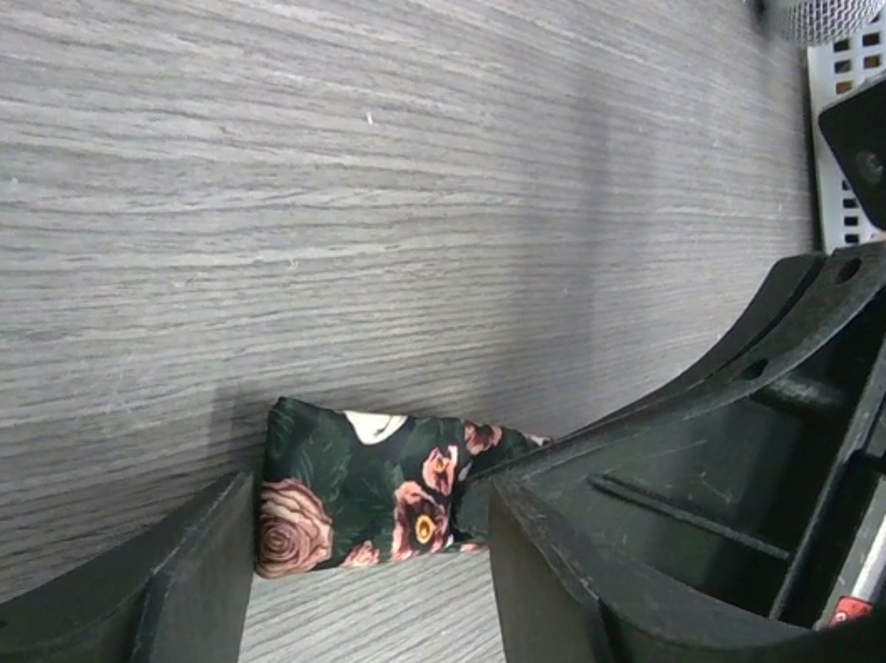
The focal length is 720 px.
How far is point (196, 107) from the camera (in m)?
0.14
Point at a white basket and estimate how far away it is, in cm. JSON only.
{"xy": [841, 59], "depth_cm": 36.2}
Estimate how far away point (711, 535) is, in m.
0.18
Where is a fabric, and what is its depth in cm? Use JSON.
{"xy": [363, 471], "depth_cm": 15.9}
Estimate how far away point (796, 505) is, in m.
0.17
